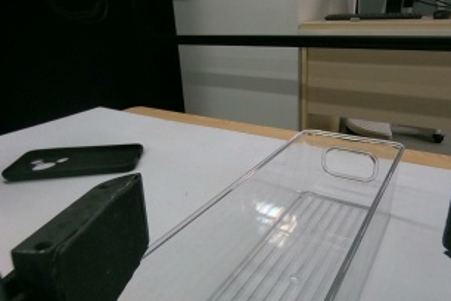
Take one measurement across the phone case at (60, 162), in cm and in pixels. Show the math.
Real size: about 17.9 cm
Endpoints: (7, 167), (141, 156)
Apparent size = sqrt((141 - 7)^2 + (167 - 156)^2) = 134 px
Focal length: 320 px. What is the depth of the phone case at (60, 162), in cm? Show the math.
Depth = focal length * real size / apparent size = 320 * 17.9 / 134 = 42.7 cm
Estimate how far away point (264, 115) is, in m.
1.727
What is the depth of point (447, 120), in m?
1.324
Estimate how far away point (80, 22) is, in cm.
138.7
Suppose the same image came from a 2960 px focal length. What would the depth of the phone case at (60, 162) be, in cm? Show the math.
Depth = focal length * real size / apparent size = 2960 * 17.9 / 134 = 395.4 cm
